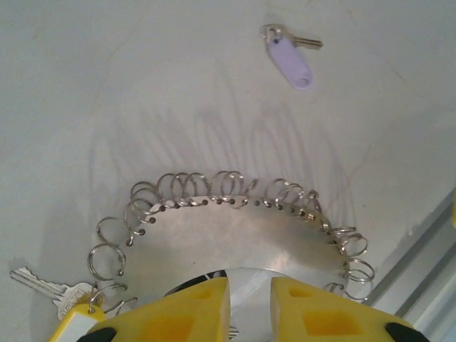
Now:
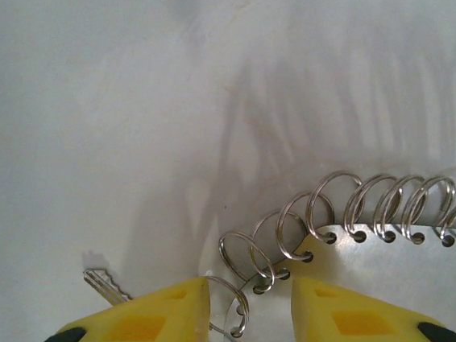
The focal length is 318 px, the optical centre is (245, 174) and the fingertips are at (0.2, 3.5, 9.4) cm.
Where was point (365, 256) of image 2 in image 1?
[182, 215]
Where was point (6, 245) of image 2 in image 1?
out of view
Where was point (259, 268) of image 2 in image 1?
[127, 233]
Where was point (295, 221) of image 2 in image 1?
[142, 202]
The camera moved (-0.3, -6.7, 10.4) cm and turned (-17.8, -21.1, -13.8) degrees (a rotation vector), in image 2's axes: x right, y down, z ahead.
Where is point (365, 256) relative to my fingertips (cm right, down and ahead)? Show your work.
Match in image 1: (182, 215)
Lens distortion: small
Corrected for the turn = (182, 215) rotated by (17.8, 21.1, 13.8) degrees = (304, 113)
Parallax in y = 113 − 256 = -143 px
Pixels from centre = 113 − 174 = -61 px
Depth = (focal length × move down − pixels from centre × move ahead) / parallax = (318 × (-6.7) − (-61) × 10.4) / (-143) = (-2130.6 − (-634.4)) / (-143) = -1496.2 / (-143) = 10.5 cm
Right of the camera = (x − centre x) × depth / focal length = (365 − 245) × 10.5 / 318 = 4.0 cm
Down from the camera = (y − centre y) × depth / focal length = (256 − 174) × 10.5 / 318 = 2.7 cm
Offset = (right, down, depth) − fingertips = (4.0, 2.7, 10.5) − (0.2, 3.5, 9.4) = (3.8, -0.8, 1.1) cm
Between the fingers? maybe
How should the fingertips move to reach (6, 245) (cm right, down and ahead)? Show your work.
Match in image 1: out of view, so can't triangulate
Estimated depth ≈ 11.4 cm
Right of the camera = (x − centre x) × depth / focal length = (6 − 245) × 11.4 / 318 = -8.6 cm
Down from the camera = (y − centre y) × depth / focal length = (245 − 174) × 11.4 / 318 = 2.5 cm
Offset = (right, down, depth) − fingertips = (-8.6, 2.5, 11.4) − (0.2, 3.5, 9.4) = (-8.8, -1.0, 2.0) cm
Between the fingers? no
